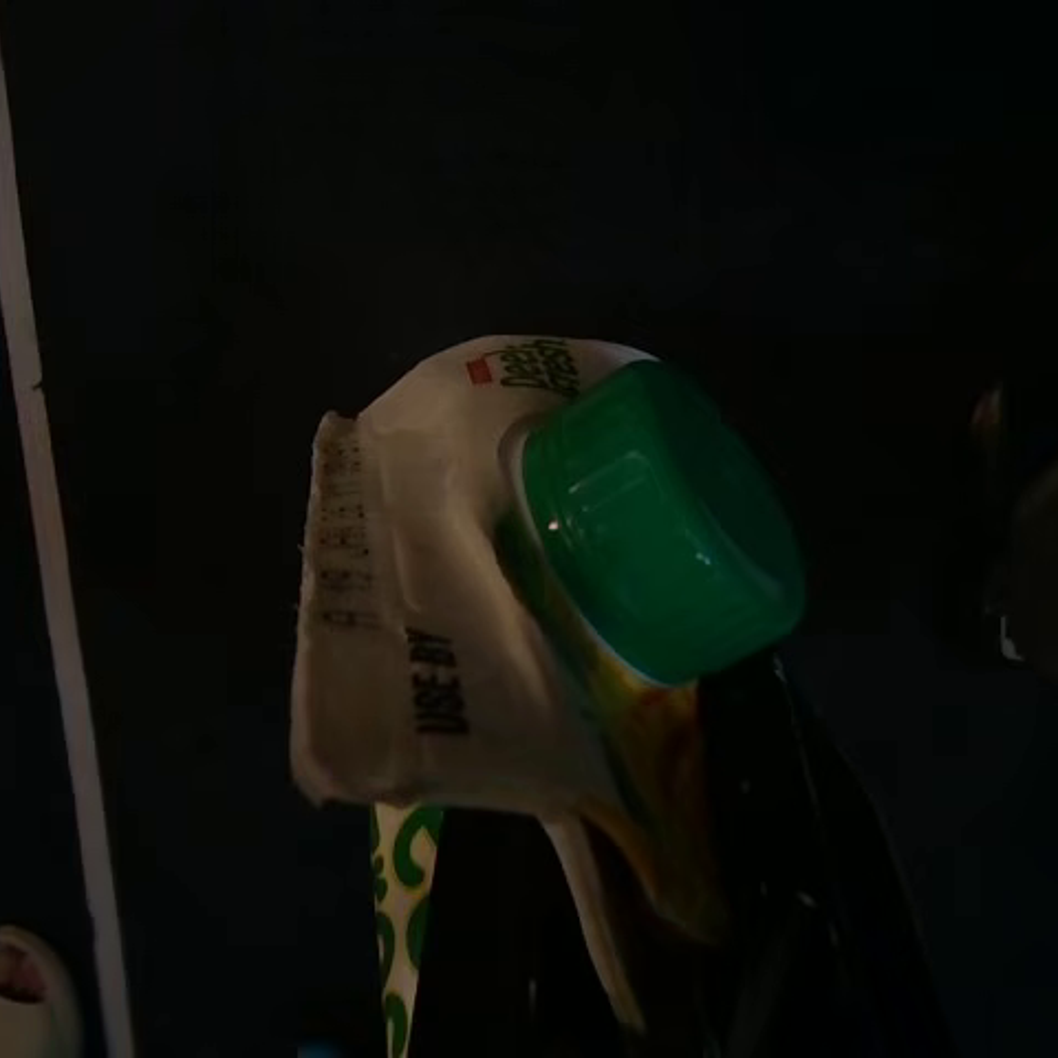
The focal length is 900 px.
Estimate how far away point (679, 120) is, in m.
0.38
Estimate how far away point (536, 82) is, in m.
0.38
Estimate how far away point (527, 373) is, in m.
0.09
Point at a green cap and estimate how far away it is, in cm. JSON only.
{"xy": [660, 519], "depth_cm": 6.4}
